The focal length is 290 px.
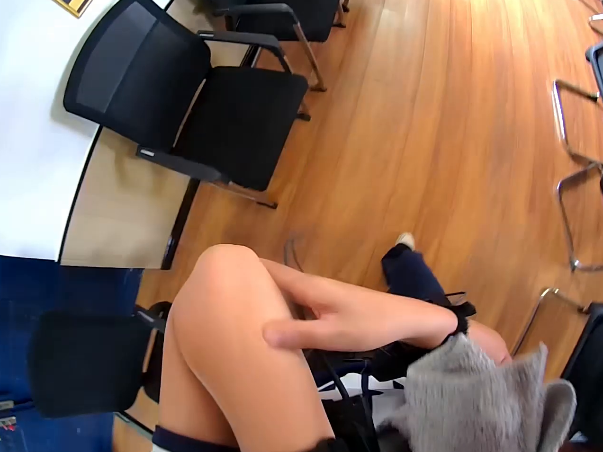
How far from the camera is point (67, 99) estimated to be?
59.7cm

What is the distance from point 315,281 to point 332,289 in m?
0.01

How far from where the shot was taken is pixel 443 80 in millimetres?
1298

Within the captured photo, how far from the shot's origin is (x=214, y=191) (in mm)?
1462

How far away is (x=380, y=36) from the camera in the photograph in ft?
4.50

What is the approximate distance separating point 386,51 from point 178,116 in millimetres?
1166

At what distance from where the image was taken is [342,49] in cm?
143.7

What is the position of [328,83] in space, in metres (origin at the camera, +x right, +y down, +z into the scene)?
(0.158, -0.772, 1.455)

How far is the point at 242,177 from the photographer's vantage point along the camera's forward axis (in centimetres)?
103.5

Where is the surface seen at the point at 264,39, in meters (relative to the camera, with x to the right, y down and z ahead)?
(-0.121, -0.664, 0.884)

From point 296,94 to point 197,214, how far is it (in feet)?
2.75

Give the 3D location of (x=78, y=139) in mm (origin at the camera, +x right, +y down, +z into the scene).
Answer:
(-780, -295, 770)

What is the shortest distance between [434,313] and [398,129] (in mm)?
1299

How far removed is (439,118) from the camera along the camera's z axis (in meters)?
1.28

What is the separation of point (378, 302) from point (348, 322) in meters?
0.03

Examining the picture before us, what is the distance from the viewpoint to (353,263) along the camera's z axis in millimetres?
1327

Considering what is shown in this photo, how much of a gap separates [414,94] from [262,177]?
953 mm

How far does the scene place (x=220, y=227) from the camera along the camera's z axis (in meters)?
1.46
